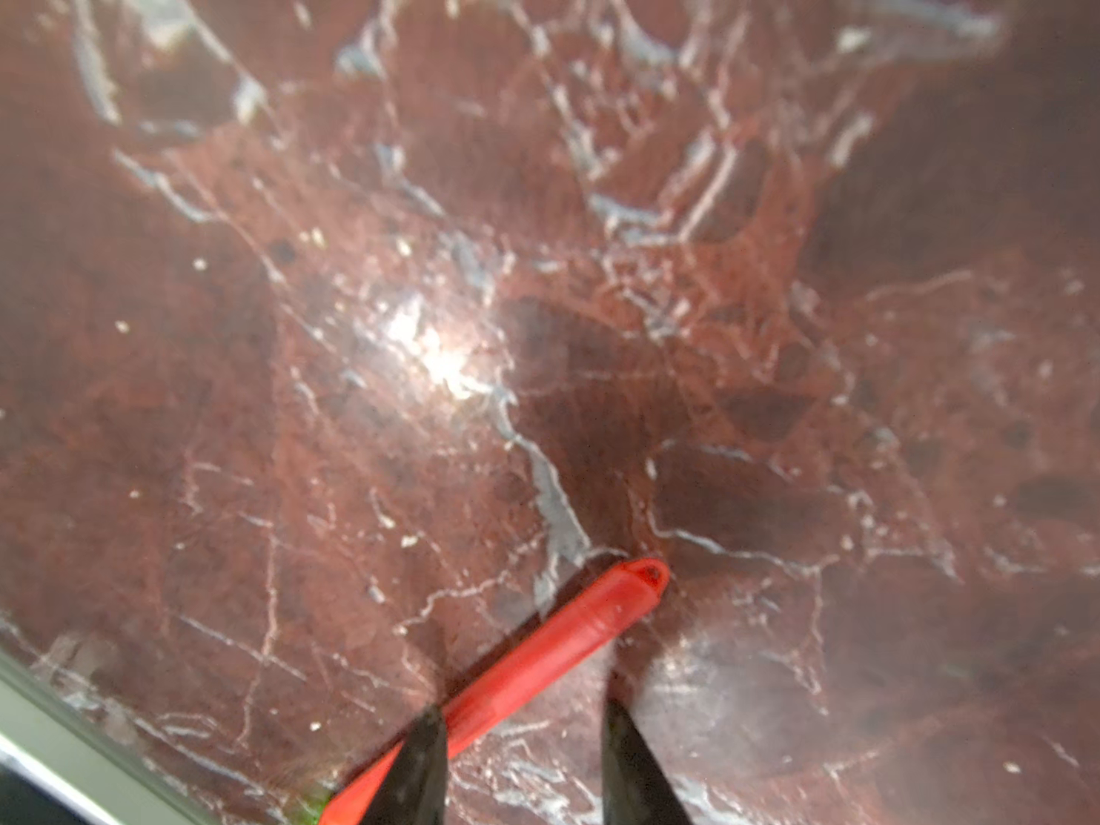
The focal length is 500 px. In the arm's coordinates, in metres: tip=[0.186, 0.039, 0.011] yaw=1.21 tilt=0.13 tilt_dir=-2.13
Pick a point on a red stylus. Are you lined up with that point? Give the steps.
Red stylus: pixel (617, 600)
Going straight down, the gripper lands at: (521, 712)
Error right in the picture ≈ 0.016 m
Error up in the picture ≈ 0.031 m
Picture right, in the arm's axes = (cos(yaw), sin(yaw)) = (cos(1.21), sin(1.21)) = (0.353, 0.936)
Picture up, in the arm's axes = (-sin(yaw), cos(yaw)) = (-0.936, 0.353)
Move = error right × picture right + error up × picture up = 0.016 × (0.353, 0.936) + 0.031 × (-0.936, 0.353) = (-0.023, 0.026) m
New position = tip + move = (0.186, 0.039) + (-0.023, 0.026) = (0.163, 0.065) m
Length of the move = √((-0.023)² + 0.026²) = 0.035 m
Lined up (within 0.02 m)? 0.035 ≥ 0.02, so no
